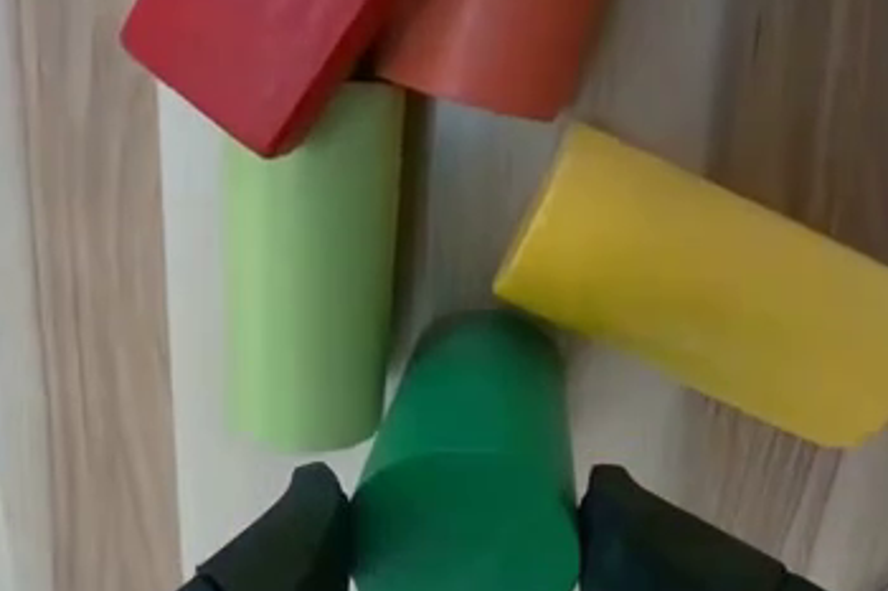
Q: To crop this photo so the yellow cylinder at <719, 285> is cut out but the green cylinder at <468, 513> stays in, which side should be trimmed: left or right?
A: right
Q: Which is nearer the left edge of the frame, the green cylinder at <468, 513> or the yellow cylinder at <719, 285>?
A: the green cylinder
